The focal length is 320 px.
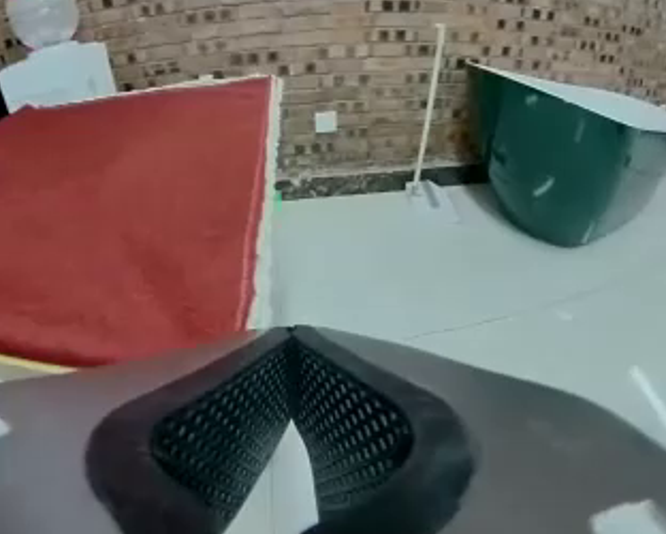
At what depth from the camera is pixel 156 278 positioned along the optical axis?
0.678ft

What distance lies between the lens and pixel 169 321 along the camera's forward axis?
18.5cm

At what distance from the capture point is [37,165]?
1.003 feet

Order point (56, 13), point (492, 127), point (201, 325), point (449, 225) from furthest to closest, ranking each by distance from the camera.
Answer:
point (449, 225)
point (492, 127)
point (56, 13)
point (201, 325)

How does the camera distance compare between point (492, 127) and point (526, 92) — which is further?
point (492, 127)

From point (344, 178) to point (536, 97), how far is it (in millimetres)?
890

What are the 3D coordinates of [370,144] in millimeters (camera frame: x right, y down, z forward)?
(183, -557, 1420)

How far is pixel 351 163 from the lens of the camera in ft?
4.86

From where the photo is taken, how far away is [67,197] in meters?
0.26

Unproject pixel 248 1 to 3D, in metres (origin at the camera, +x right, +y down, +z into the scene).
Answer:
(-0.298, -0.959, 0.890)

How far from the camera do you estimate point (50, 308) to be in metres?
0.18

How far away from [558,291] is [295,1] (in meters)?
1.48

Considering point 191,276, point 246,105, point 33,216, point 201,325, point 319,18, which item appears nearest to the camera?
point 201,325

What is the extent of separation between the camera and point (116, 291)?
19.6 centimetres

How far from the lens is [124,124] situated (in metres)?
0.40

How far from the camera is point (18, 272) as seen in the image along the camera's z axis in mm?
194

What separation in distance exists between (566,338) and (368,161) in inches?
42.61

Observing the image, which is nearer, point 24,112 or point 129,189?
point 129,189

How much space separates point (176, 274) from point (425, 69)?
139.5 centimetres

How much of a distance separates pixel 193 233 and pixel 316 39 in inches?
46.04

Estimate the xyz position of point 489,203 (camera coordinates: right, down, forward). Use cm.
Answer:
(77.8, -27.6, 152.4)

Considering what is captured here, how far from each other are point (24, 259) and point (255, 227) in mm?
199

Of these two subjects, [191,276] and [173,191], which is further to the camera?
[173,191]
